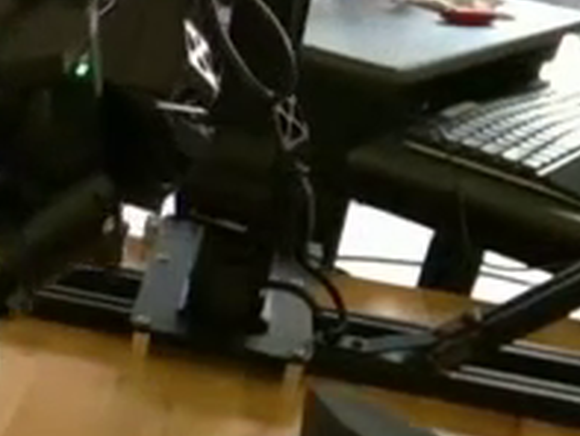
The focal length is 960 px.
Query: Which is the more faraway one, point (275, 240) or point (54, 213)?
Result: point (275, 240)
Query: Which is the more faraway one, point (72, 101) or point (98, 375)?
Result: point (98, 375)
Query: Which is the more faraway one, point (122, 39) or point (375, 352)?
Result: point (375, 352)
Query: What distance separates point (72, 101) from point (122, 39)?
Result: 10.0 centimeters
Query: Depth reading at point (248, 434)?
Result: 60.8 centimeters
